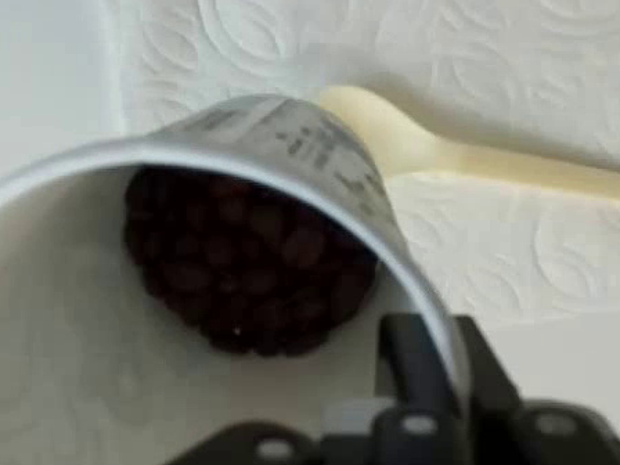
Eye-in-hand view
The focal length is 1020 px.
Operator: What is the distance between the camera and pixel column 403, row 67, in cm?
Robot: 36.3 cm, roughly.
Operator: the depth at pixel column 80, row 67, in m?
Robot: It's 0.353 m away.
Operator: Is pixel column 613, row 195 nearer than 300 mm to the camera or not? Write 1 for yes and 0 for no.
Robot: 0
